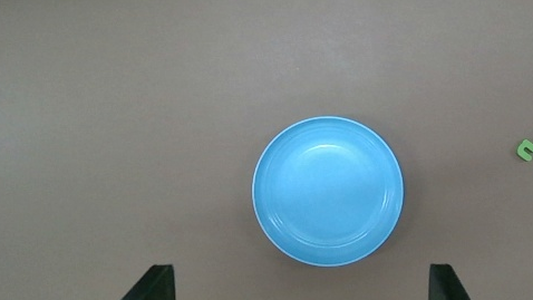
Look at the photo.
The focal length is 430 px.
What distance lies between the blue plate at (327, 191) and the tips of the gripper?
Roughly 42.0cm.
